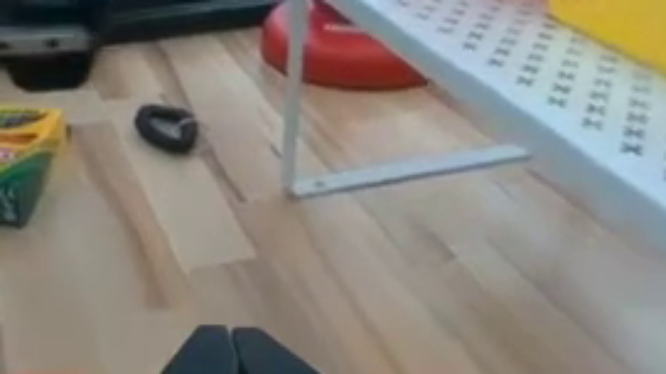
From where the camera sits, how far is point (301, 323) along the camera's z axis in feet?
1.228

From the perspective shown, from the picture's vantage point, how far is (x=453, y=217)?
18.25 inches

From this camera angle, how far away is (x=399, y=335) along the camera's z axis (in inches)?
14.77

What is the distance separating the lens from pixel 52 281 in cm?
38.1

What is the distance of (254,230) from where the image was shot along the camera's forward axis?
43.6 cm

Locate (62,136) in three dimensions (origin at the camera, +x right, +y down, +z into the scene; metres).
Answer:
(-0.169, -0.032, 0.480)

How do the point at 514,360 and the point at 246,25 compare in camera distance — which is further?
the point at 246,25

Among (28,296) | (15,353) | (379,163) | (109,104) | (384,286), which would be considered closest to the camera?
(15,353)

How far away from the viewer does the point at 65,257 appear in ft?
1.306

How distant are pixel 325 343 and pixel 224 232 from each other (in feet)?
0.322

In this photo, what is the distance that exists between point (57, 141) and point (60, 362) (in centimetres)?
17.9

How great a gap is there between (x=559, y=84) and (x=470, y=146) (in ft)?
0.844

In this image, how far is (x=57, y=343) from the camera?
0.344 m

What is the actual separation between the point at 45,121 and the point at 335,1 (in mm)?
203

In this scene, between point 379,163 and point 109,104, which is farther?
point 109,104

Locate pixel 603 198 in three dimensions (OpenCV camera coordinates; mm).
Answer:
(72, 3, 239)

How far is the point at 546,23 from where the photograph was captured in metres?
0.330

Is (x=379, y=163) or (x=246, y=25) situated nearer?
(x=379, y=163)

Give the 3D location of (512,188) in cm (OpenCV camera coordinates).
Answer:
(10.1, 0.1, 49.8)

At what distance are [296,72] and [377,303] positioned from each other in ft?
0.426

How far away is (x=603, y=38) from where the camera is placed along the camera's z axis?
312mm

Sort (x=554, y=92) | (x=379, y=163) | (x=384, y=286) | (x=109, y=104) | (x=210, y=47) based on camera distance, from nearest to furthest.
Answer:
1. (x=554, y=92)
2. (x=384, y=286)
3. (x=379, y=163)
4. (x=109, y=104)
5. (x=210, y=47)

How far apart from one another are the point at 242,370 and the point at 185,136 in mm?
427
